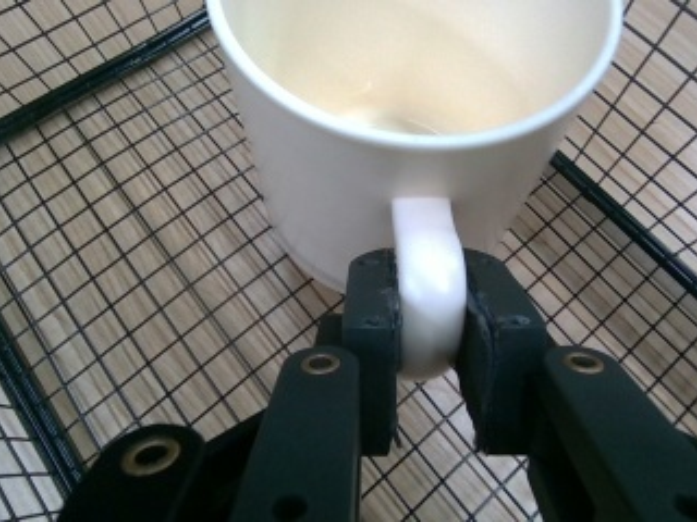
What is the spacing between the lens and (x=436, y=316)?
7.6cm

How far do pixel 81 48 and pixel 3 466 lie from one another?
174 millimetres

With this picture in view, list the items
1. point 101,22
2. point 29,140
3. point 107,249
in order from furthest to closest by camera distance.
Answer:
point 101,22, point 29,140, point 107,249

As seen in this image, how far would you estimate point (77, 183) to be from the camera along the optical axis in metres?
0.20

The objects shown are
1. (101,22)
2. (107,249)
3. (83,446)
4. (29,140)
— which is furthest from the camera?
(101,22)

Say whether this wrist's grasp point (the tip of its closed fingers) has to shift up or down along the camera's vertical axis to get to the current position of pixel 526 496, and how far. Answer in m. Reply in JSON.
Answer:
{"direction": "down", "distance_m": 0.067}

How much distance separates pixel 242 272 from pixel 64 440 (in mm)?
77

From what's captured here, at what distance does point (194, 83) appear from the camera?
21.0 cm

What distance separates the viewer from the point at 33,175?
0.20 metres

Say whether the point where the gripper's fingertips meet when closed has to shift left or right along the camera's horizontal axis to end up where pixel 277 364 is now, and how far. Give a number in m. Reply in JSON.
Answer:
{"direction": "left", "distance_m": 0.041}

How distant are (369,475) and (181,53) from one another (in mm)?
193

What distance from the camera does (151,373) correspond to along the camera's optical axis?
0.539 feet

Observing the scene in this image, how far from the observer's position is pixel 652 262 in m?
0.17

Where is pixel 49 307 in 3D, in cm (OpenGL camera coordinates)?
(-10.6, -1.7, -17.7)

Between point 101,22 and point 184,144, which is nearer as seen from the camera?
point 184,144

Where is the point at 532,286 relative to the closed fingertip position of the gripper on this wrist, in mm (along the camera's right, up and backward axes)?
(49, -3, -55)

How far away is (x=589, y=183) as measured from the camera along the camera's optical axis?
0.18 meters

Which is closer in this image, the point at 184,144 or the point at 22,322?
the point at 22,322

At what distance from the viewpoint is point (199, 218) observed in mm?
185

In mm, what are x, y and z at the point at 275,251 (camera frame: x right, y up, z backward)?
(-26, 4, -178)

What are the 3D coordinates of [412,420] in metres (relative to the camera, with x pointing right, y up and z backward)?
(0.021, -0.052, -0.152)

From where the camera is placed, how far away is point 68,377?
6.55 inches

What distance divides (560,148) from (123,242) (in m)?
0.17

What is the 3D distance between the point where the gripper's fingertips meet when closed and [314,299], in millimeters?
65

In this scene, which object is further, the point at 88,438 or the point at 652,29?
the point at 652,29

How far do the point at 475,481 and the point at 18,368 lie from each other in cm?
15.6

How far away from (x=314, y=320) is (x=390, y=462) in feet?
0.17
